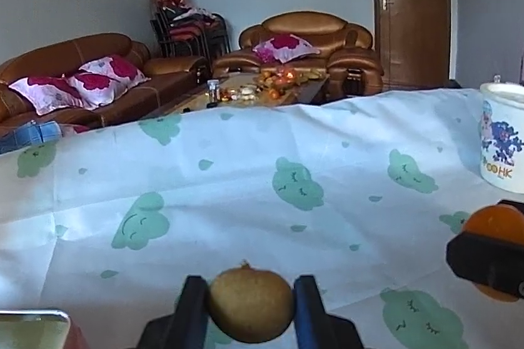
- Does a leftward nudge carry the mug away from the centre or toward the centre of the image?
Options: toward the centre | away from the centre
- toward the centre
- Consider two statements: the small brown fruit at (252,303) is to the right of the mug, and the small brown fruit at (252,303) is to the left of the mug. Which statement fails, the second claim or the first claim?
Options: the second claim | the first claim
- the first claim
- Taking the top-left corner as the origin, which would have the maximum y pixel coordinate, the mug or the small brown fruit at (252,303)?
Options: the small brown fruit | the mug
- the small brown fruit
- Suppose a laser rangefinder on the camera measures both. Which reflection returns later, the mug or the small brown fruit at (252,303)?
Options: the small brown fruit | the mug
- the mug
